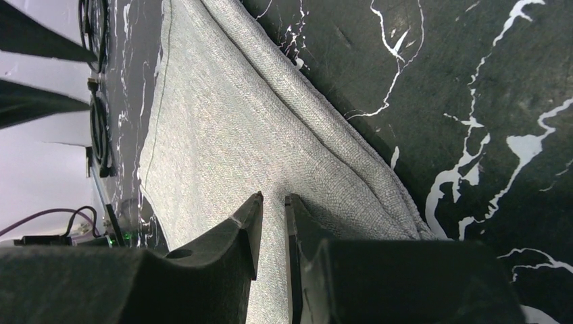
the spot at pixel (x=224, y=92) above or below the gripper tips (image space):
Above.
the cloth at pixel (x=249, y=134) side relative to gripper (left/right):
Left.
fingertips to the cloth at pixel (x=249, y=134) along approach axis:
44 millimetres.
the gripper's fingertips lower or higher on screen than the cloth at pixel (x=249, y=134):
Lower.
